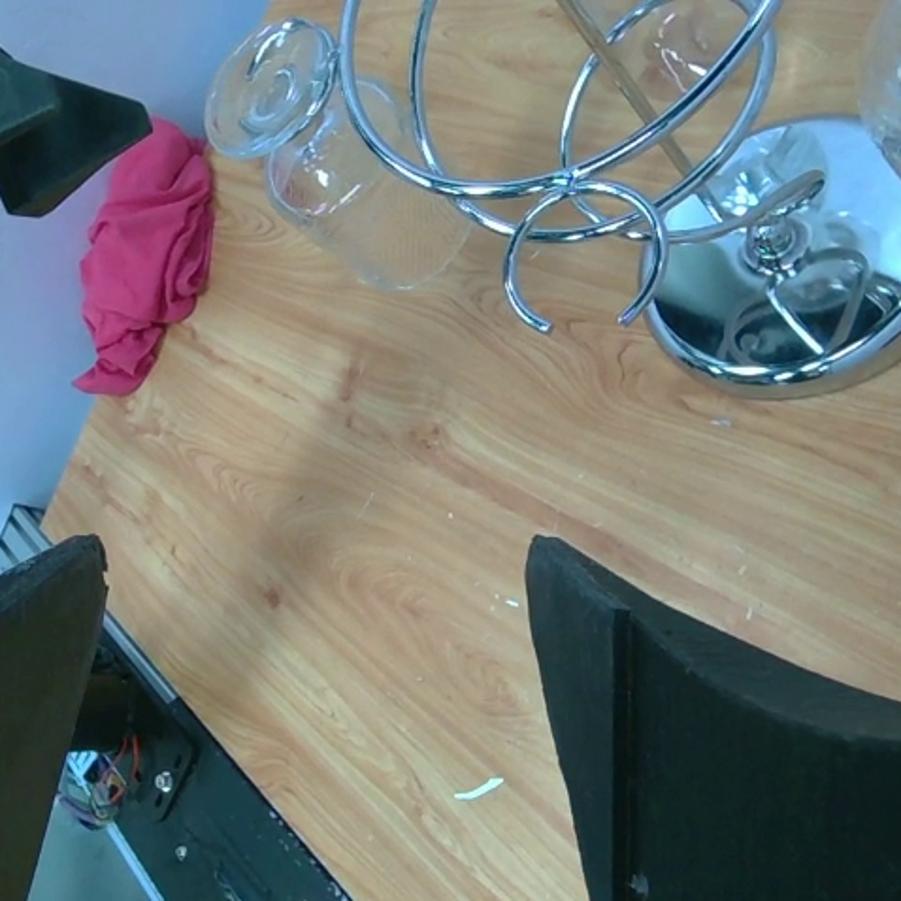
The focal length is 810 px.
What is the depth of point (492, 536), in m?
0.49
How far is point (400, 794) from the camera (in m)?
0.49
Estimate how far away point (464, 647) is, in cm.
48.5
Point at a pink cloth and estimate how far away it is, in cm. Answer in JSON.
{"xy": [144, 264], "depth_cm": 74.8}
